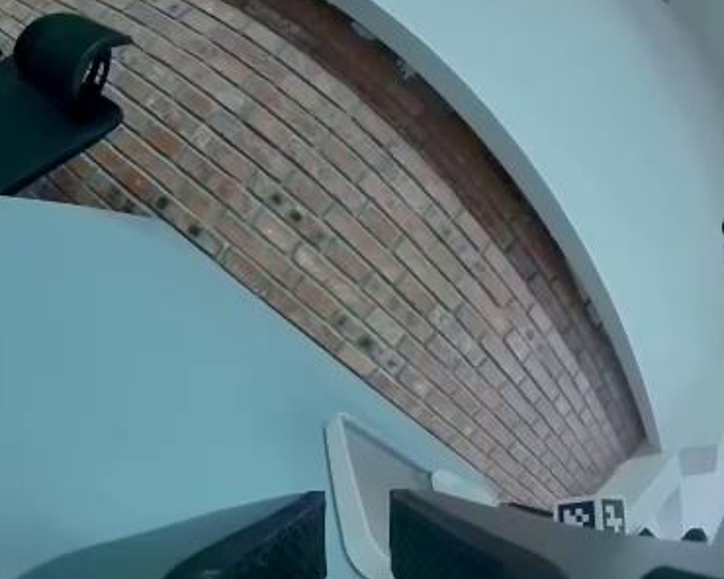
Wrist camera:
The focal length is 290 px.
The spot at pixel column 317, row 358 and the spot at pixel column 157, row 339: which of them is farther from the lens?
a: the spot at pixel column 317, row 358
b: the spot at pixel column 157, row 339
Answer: a
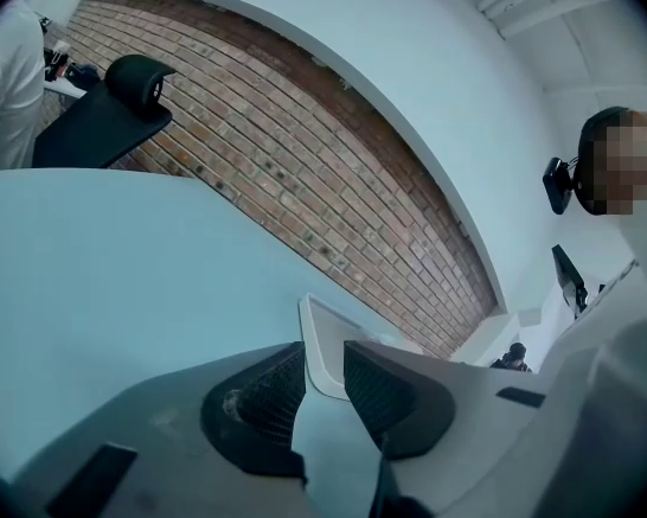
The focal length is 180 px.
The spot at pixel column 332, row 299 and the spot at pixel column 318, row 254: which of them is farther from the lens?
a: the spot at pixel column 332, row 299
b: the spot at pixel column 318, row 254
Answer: b
